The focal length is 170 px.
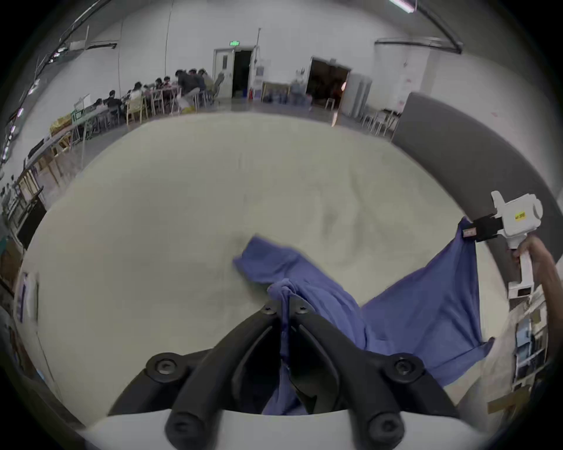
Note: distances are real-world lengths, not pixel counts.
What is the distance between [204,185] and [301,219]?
0.790 ft

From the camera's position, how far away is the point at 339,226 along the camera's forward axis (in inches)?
13.05

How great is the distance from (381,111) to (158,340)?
6771mm

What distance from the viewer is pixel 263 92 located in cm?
458.2

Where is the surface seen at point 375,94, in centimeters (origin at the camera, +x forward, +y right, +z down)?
(491.9, 400.9, -560.1)

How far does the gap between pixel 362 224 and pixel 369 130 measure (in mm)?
5477

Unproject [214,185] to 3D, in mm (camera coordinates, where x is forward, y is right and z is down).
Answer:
(363, -157, -93)

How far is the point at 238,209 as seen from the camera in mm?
323

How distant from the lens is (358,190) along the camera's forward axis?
0.441 m

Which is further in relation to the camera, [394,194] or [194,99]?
[194,99]

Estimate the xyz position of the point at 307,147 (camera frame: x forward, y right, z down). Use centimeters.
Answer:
(59.9, 9.8, -30.3)

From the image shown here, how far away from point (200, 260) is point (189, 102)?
4.719 metres

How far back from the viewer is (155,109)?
314.0cm

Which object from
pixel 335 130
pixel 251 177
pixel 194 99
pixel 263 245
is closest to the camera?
pixel 263 245

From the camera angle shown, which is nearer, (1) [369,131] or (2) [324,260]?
(2) [324,260]

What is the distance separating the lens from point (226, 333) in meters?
0.176

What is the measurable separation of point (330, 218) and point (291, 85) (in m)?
6.453

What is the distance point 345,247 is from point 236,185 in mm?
275

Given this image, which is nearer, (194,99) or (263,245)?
(263,245)

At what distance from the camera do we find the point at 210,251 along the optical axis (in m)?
0.252

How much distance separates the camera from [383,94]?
4.827 meters

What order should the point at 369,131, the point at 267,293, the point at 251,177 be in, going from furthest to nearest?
1. the point at 369,131
2. the point at 251,177
3. the point at 267,293

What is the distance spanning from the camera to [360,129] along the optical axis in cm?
395.4
